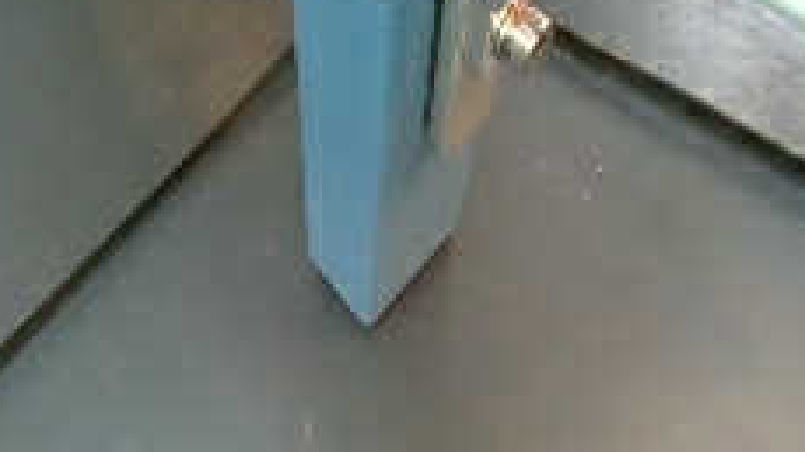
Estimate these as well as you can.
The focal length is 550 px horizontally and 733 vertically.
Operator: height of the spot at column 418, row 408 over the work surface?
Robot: 0.0 cm.
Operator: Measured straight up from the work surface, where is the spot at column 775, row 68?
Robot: 2.5 cm.
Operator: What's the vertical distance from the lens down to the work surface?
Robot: 17.2 cm.
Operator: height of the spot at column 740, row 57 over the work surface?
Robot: 2.4 cm.
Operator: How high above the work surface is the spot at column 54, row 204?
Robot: 2.2 cm.
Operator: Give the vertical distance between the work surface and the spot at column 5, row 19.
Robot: 5.7 cm.
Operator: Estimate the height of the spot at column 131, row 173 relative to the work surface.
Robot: 1.5 cm.
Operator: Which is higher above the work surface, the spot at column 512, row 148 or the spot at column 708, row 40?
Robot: The spot at column 708, row 40.
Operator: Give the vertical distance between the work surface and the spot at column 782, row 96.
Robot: 2.0 cm.
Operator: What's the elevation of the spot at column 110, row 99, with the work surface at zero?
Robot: 3.1 cm.
